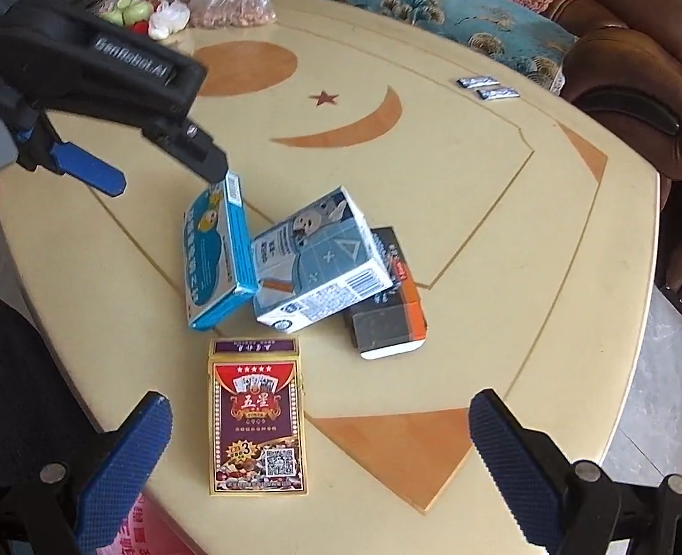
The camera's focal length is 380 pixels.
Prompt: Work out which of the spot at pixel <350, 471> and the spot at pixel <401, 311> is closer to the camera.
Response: spot at pixel <350, 471>

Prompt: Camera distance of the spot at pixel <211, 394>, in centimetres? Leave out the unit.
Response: 21.4

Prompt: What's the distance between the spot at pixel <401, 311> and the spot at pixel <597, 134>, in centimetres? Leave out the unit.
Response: 52.4

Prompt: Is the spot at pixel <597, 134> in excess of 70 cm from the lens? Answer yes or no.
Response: no

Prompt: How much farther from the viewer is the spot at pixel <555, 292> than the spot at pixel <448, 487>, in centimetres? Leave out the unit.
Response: 9.1

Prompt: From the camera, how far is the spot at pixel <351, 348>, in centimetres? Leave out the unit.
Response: 26.5

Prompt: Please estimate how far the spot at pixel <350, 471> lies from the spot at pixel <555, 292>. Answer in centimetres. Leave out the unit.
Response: 23.9

